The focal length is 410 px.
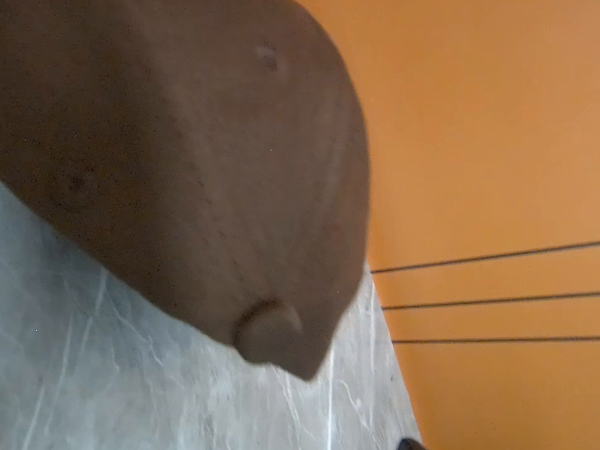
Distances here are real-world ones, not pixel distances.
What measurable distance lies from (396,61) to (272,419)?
0.943 feet

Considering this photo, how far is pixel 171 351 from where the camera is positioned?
175 mm

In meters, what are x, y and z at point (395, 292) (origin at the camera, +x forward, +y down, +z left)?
(0.444, 0.062, -0.087)

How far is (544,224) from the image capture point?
379 millimetres

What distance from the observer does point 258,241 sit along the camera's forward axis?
88 mm

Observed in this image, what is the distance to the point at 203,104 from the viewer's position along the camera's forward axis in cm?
8.1

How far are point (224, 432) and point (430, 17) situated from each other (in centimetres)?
32.5

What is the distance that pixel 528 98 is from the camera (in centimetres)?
35.7

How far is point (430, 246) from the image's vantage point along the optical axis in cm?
41.7

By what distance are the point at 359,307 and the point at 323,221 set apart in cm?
28.3

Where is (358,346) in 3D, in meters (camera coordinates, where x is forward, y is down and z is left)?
(0.358, 0.092, -0.043)

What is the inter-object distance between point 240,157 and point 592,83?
336mm

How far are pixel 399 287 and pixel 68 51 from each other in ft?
1.316

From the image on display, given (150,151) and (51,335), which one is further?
(51,335)

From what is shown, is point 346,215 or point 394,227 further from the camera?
point 394,227

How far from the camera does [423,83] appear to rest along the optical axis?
1.238ft

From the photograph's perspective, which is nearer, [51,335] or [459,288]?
[51,335]

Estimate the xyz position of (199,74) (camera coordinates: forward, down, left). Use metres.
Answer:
(0.081, -0.029, 0.021)

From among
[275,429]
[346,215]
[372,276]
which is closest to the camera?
[346,215]

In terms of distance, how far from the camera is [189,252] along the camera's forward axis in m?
0.080

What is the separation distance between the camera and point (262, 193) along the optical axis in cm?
8.9

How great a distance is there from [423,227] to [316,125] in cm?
32.8

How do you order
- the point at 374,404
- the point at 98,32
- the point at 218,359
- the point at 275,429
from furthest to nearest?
the point at 374,404, the point at 275,429, the point at 218,359, the point at 98,32
